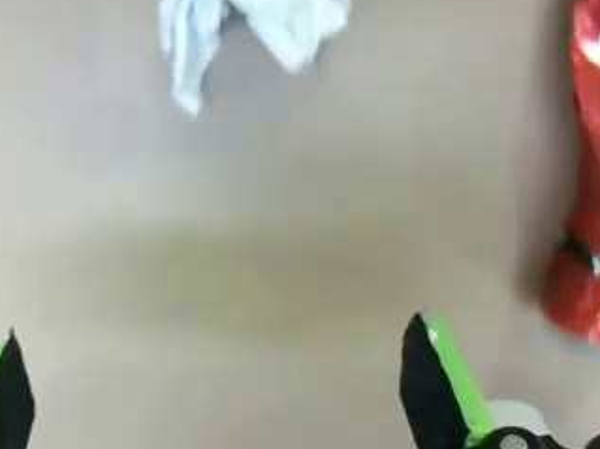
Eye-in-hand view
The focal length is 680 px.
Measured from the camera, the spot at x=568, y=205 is 24 cm away.
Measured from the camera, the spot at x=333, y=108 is 22 cm away.
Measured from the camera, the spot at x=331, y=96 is 22 cm away.
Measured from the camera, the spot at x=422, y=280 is 24 cm away.
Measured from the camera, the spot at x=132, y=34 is 21 cm away.
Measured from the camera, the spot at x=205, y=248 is 23 cm away.
